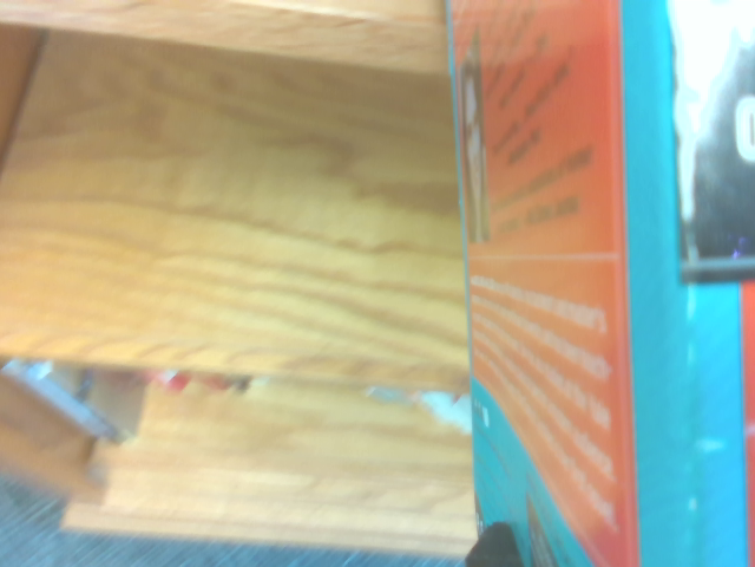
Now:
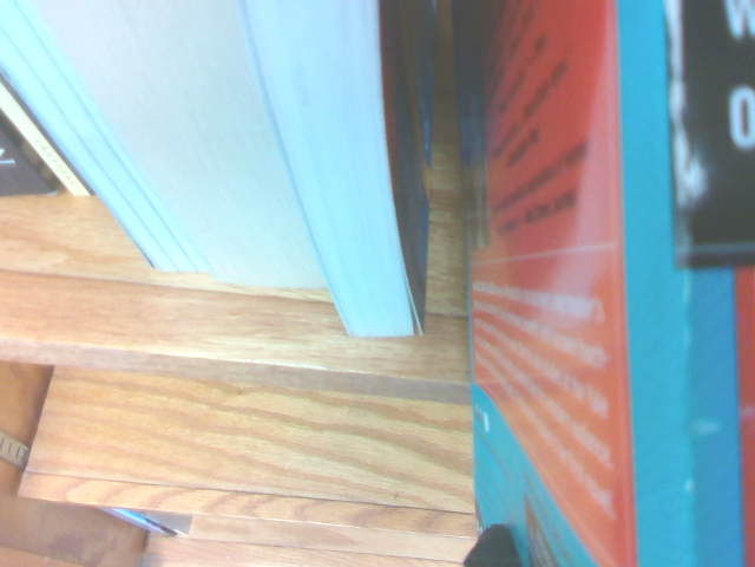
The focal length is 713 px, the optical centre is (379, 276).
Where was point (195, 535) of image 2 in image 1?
[142, 444]
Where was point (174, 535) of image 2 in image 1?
[120, 441]
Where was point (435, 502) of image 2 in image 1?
[362, 351]
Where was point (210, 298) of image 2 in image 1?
out of view
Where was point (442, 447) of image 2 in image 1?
[371, 302]
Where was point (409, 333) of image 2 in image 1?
out of view
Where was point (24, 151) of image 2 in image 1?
out of view
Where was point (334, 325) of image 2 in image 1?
out of view
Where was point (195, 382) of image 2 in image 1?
[124, 243]
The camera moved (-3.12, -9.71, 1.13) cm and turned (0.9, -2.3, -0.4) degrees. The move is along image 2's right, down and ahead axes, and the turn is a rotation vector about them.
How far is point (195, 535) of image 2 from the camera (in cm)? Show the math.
Same point in image 1: (142, 444)
Lens distortion: small
Corrected for the turn = (142, 444) rotated by (-0.9, 2.3, 0.4) degrees = (171, 452)
Parallax in y = 452 - 535 = -83 px
Pixels from centre = 452 - 276 = 176 px
Depth = (focal length * move down - pixels from centre * move ahead) / parallax = (713 * (-9.71) - 176 * 1.13) / (-83) = (-6923.23 - 198.88) / (-83) = -7122.11 / (-83) = 85.8 cm
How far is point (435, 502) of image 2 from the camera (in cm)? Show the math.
Same point in image 1: (362, 351)
Lens distortion: small
Corrected for the turn = (362, 351) rotated by (-0.9, 2.3, 0.4) degrees = (390, 362)
Parallax in y = 362 - 502 = -140 px
Pixels from centre = 362 - 276 = 86 px
Depth = (focal length * move down - pixels from centre * move ahead) / parallax = (713 * (-9.71) - 86 * 1.13) / (-140) = (-6923.23 - 97.18) / (-140) = -7020.41 / (-140) = 50.1 cm
